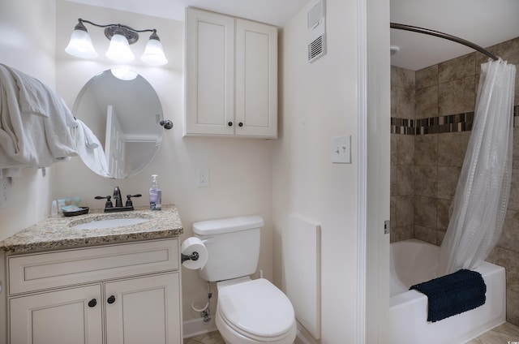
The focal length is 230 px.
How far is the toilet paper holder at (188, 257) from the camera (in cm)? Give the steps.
Opposite edges: (181, 258), (199, 256)
Real size ~ 10.2 cm
Size in pixels = sqrt((199 - 181)**2 + (258 - 256)**2) = 18 px
Distance from the camera = focal length * real size / size in pixels = 230 * 10.2 / 18 = 130.3 cm
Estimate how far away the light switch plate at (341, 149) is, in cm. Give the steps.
Opposite edges: (341, 136), (341, 163)
Real size ~ 13.8 cm
Size in pixels = 163 - 136 = 27 px
Distance from the camera = focal length * real size / size in pixels = 230 * 13.8 / 27 = 117.6 cm
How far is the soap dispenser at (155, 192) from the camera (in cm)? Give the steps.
Opposite edges: (155, 174), (155, 210)
Real size ~ 22.8 cm
Size in pixels = 210 - 174 = 36 px
Distance from the camera = focal length * real size / size in pixels = 230 * 22.8 / 36 = 145.7 cm
